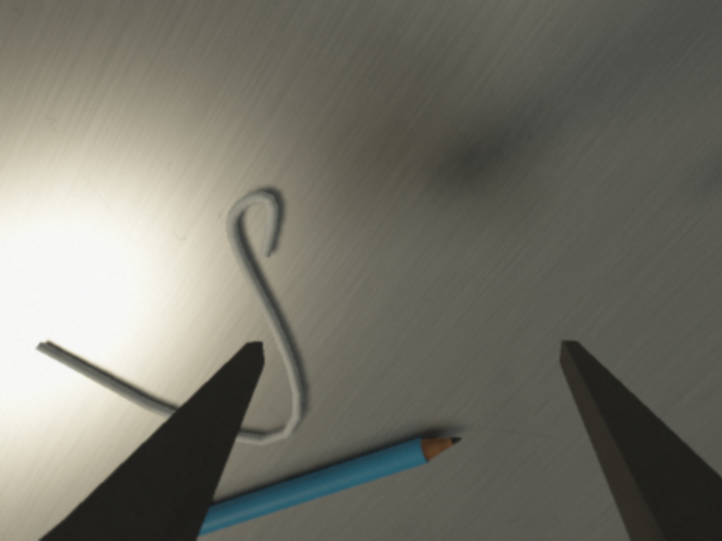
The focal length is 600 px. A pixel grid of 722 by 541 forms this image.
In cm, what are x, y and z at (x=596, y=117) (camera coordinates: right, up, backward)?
(6.9, 4.5, -17.0)

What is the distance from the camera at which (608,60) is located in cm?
16.4

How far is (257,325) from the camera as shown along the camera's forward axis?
0.205 metres

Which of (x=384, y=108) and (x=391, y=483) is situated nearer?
(x=384, y=108)

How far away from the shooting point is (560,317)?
194mm

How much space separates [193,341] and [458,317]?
9.1 cm

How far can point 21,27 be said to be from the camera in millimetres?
176

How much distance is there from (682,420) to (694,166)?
0.092m

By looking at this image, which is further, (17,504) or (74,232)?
(17,504)

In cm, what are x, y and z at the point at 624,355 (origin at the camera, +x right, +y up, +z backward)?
(9.0, -2.9, -19.7)

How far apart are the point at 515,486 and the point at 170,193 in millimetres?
161

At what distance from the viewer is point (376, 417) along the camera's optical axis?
215mm

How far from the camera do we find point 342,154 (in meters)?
0.181

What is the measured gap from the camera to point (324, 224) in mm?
189

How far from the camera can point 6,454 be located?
0.235 metres

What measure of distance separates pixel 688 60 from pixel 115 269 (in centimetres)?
18.6

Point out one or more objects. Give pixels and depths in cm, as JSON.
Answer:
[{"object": "pen", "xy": [324, 483], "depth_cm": 21.8}]

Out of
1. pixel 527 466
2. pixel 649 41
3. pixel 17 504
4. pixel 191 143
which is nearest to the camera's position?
pixel 649 41
